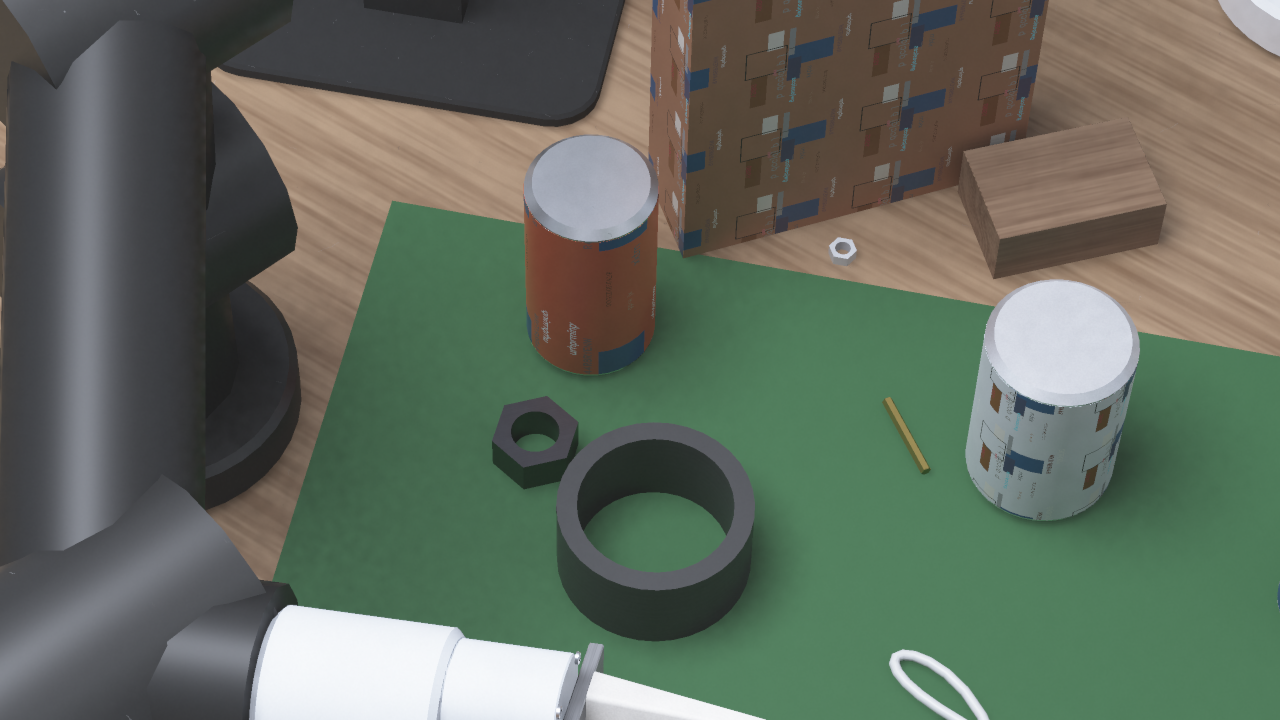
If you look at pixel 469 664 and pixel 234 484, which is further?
pixel 234 484

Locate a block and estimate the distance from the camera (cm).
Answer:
(1061, 197), 178.7 cm

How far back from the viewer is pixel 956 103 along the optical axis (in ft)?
5.82

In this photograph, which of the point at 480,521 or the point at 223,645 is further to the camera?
the point at 480,521

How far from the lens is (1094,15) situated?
1.90 meters

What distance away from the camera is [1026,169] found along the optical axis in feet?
5.90

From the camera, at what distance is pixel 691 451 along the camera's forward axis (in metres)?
1.68

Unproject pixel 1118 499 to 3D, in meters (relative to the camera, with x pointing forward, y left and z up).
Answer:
(1.723, -0.239, -0.070)

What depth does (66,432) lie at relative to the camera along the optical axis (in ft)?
4.40

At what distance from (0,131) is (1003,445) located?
0.57 meters

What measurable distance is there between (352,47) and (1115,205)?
1.381 ft

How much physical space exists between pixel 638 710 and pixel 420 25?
0.66 metres

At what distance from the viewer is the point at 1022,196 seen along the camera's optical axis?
5.862 ft

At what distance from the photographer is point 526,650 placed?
4.310ft

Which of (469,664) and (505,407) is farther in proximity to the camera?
(505,407)

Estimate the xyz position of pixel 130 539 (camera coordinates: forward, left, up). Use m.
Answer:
(1.319, 0.195, -0.069)

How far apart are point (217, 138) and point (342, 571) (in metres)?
0.24

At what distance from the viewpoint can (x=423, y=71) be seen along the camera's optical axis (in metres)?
1.86

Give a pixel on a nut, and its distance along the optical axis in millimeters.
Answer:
(529, 423), 1732 millimeters
